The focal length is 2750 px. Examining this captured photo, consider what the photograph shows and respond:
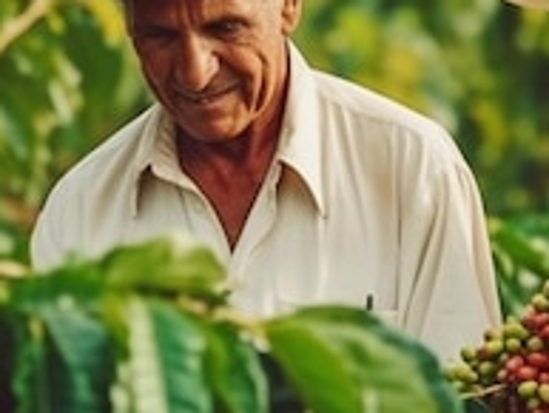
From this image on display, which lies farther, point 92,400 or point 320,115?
point 320,115

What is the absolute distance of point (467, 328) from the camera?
10.9 ft

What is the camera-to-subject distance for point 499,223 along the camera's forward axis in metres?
4.52

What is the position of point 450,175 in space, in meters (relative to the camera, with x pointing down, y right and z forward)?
(-0.04, 0.22, 3.39)

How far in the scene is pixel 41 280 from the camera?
241 cm

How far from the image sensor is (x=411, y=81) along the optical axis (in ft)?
23.8

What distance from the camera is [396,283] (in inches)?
133

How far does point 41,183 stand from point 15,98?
25 centimetres

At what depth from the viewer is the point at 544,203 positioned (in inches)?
301

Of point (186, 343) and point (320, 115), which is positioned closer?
point (186, 343)

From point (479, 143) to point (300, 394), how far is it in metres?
5.26

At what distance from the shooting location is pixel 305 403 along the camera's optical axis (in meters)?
2.39

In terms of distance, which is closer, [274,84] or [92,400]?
[92,400]

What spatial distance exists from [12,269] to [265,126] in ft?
3.36

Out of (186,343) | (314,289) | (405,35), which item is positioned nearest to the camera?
(186,343)

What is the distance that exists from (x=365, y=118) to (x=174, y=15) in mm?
283

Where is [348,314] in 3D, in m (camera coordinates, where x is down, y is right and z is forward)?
(0.09, 0.06, 2.40)

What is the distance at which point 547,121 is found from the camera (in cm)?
772

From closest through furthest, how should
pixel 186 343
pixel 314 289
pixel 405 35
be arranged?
1. pixel 186 343
2. pixel 314 289
3. pixel 405 35

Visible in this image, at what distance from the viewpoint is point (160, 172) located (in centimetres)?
346

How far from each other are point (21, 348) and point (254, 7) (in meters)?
1.10

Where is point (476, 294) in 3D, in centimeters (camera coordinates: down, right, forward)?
(11, 25, 336)

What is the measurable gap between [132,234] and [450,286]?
1.35ft
